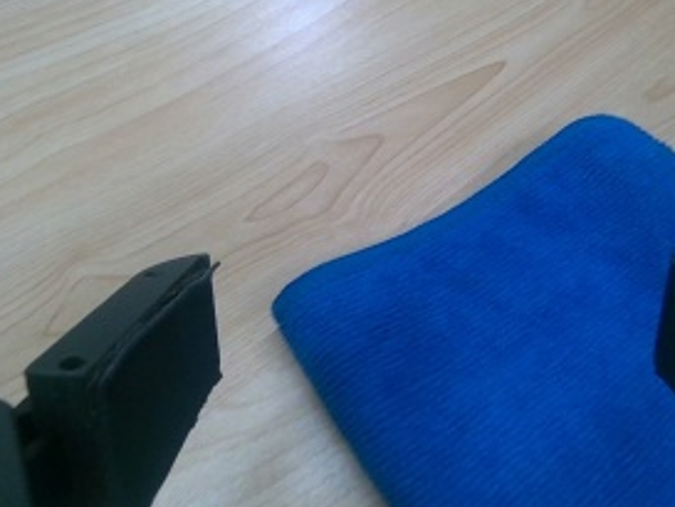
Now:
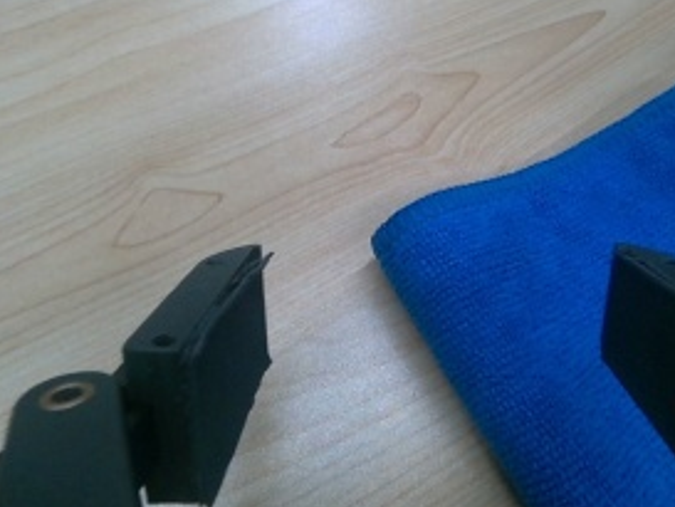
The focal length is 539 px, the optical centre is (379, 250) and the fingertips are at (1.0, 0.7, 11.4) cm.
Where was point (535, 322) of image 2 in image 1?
[414, 376]
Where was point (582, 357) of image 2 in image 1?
[464, 402]
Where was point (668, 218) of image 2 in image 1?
[556, 259]
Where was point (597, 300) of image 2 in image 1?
[484, 345]
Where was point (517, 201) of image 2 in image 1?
[405, 261]
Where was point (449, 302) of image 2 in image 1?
[332, 365]
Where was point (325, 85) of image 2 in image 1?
[239, 162]
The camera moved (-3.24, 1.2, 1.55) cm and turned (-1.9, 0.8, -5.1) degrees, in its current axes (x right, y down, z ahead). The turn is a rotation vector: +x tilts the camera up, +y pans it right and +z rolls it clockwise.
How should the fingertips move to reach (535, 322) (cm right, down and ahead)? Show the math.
Match in image 1: (414, 376)
Lens distortion: small
With the camera's turn undone = (414, 376) rotated by (1.9, -0.8, 5.1) degrees = (396, 359)
Shift in x = 396 - 535 = -139 px
Pixels from centre = 396 - 379 = 17 px
Depth = (focal length × move right - pixels from centre × move ahead) / shift = (539 × (-3.24) - 17 × 1.55) / (-139) = (-1746.36 - 26.35) / (-139) = -1772.71 / (-139) = 12.8 cm
Right of the camera = (x - centre x) × depth / focal length = (535 - 379) × 12.8 / 539 = 3.7 cm
Down from the camera = (y - centre y) × depth / focal length = (322 - 250) × 12.8 / 539 = 1.7 cm
Offset = (right, down, depth) - fingertips = (3.7, 1.7, 12.8) - (1.0, 0.7, 11.4) = (2.7, 1.0, 1.4) cm
Would the fingertips close on that exact spot? maybe
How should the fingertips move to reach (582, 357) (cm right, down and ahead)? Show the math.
Match in image 1: (464, 402)
Lens distortion: small
With the camera's turn undone = (464, 402) rotated by (1.9, -0.8, 5.1) degrees = (443, 389)
Shift in x = 443 - 582 = -139 px
Pixels from centre = 443 - 379 = 64 px
Depth = (focal length × move right - pixels from centre × move ahead) / shift = (539 × (-3.24) - 64 × 1.55) / (-139) = (-1746.36 - 99.2) / (-139) = -1845.56 / (-139) = 13.3 cm
Right of the camera = (x - centre x) × depth / focal length = (582 - 379) × 13.3 / 539 = 5.0 cm
Down from the camera = (y - centre y) × depth / focal length = (357 - 250) × 13.3 / 539 = 2.6 cm
Offset = (right, down, depth) - fingertips = (5.0, 2.6, 13.3) - (1.0, 0.7, 11.4) = (4.0, 1.9, 1.9) cm
Would the fingertips close on that exact spot? no
